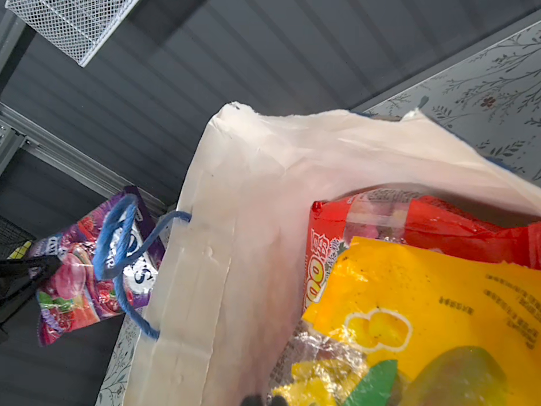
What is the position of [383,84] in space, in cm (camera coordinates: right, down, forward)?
(18.3, -18.2, 62.8)

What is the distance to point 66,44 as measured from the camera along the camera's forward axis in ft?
1.62

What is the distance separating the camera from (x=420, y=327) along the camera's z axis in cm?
21.8

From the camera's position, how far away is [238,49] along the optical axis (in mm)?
618

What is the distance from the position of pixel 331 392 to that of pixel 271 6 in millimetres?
490

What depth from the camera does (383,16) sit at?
1.764 feet

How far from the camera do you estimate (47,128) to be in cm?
86.5

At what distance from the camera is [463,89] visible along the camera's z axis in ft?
1.64

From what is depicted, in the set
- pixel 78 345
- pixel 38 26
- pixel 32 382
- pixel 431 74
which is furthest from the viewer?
pixel 78 345

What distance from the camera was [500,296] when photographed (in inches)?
8.21

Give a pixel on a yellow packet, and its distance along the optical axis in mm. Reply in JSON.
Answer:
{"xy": [450, 337], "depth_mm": 210}

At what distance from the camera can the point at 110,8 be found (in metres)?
0.46

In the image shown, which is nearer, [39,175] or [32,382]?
[32,382]

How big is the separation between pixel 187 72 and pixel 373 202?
49.3cm

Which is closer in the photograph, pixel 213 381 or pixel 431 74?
pixel 213 381

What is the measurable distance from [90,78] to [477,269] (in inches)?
28.46

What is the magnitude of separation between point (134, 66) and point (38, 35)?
16.7cm

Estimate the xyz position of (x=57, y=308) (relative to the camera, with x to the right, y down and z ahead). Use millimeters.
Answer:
(-237, 109, 427)
